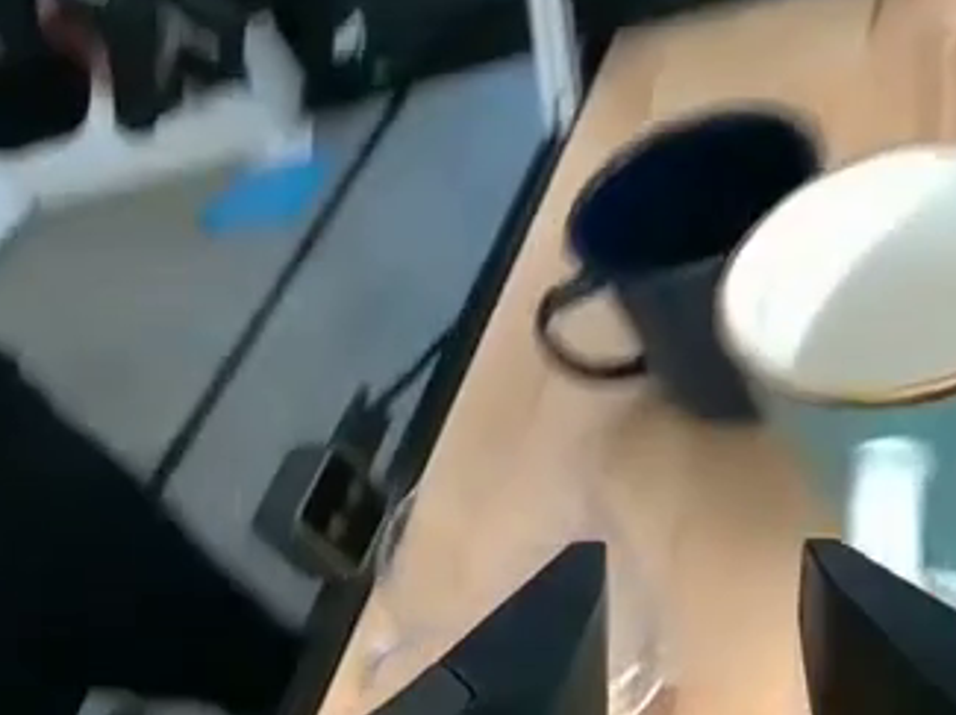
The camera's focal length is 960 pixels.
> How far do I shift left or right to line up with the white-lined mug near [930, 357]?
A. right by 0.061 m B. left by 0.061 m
A
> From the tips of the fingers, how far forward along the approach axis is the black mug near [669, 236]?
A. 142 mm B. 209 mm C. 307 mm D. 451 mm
C
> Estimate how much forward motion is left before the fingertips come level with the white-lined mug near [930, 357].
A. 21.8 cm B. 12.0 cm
B
